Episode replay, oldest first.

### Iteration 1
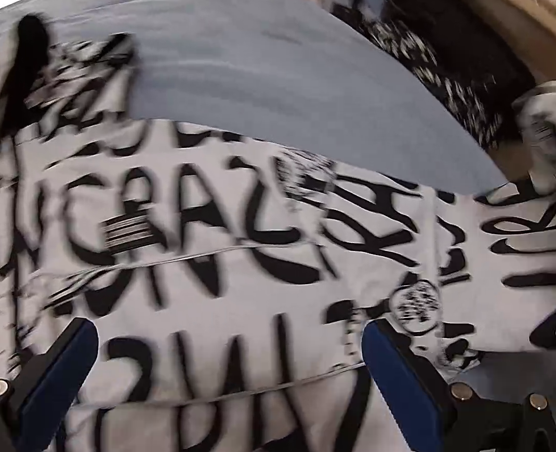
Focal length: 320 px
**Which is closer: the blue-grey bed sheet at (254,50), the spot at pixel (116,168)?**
the spot at pixel (116,168)

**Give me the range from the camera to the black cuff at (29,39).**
22.8 centimetres

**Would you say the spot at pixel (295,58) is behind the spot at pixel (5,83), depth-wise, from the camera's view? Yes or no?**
yes

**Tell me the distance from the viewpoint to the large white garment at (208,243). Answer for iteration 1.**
22.9 centimetres

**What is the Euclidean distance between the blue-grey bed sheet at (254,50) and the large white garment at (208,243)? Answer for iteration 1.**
32.6 centimetres


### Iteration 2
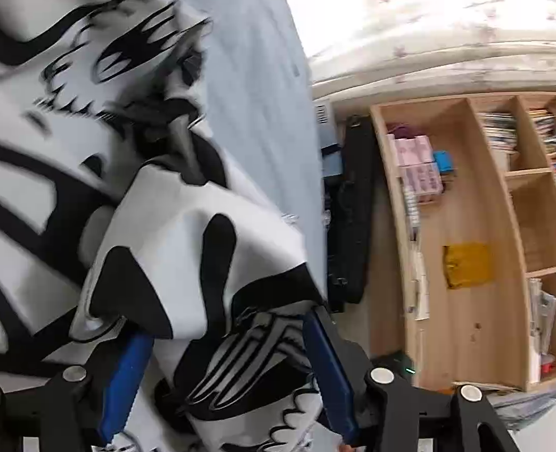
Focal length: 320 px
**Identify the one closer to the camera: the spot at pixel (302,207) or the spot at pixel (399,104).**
the spot at pixel (302,207)


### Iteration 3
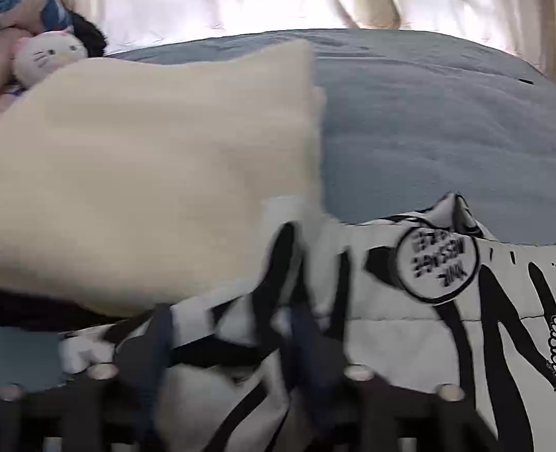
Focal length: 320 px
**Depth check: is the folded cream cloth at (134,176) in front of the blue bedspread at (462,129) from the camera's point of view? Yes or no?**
yes

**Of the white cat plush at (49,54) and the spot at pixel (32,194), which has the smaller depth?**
the spot at pixel (32,194)


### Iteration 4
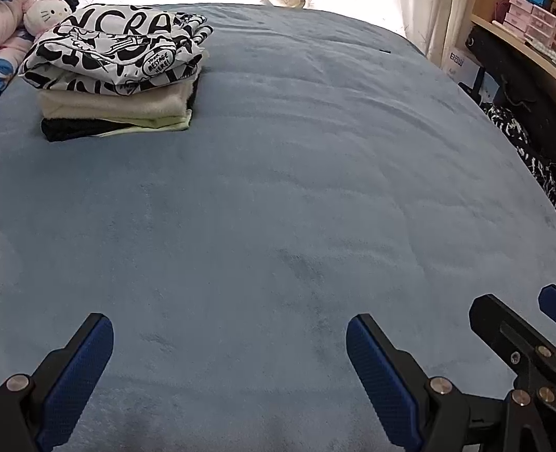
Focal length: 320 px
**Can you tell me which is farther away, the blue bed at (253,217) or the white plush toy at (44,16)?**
the white plush toy

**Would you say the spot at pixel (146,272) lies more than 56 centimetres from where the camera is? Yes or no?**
no

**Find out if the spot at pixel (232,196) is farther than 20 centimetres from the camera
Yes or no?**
yes

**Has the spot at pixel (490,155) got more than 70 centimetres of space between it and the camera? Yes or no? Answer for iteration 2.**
yes

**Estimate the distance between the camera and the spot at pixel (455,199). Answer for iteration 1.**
31.0 centimetres

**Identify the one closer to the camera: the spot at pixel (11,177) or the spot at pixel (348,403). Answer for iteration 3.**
the spot at pixel (348,403)

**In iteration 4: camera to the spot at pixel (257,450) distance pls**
20.5 centimetres

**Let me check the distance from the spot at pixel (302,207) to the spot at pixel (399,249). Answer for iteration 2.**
64.0 centimetres

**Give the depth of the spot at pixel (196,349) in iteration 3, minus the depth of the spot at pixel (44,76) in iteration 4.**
-24.6 centimetres

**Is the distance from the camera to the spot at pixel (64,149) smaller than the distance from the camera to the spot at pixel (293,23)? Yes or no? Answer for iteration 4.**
yes

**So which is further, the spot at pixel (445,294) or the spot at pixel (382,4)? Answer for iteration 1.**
the spot at pixel (382,4)

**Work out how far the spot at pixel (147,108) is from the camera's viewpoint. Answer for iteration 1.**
31.9 centimetres

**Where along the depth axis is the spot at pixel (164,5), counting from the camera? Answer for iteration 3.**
74.8 centimetres

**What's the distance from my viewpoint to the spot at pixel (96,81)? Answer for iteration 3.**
20.9 centimetres

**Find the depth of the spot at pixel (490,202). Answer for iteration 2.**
112.8 centimetres

